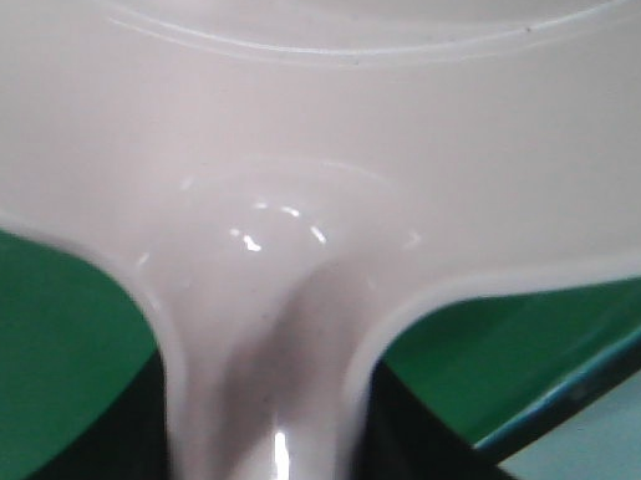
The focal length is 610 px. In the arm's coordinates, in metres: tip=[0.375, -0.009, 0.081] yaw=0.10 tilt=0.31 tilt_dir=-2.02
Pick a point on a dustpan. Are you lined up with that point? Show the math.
Dustpan: at (255, 453)
Spot straight below the gripper: (265, 378)
Error right in the image ≈ 0.002 m
Error up in the image ≈ 0.006 m (measured in the arm's xy plane; from this camera angle, the point appears below the landing spot)
Image right, in the arm's axes = (cos(yaw), sin(yaw)) = (cos(0.10), sin(0.10)) = (0.995, 0.100)
Image up, in the arm's axes = (-sin(yaw), cos(yaw)) = (-0.100, 0.995)
Move = error right × image right + error up × image up = 0.002 × (0.995, 0.100) + 0.006 × (-0.100, 0.995) = (0.001, 0.006) m
New position = tip + move = (0.375, -0.009) + (0.001, 0.006) = (0.376, -0.003) m
Length of the move = √(0.001² + 0.006²) = 0.006 m
Lined up (within 0.02 m)? 0.006 < 0.02, so yes
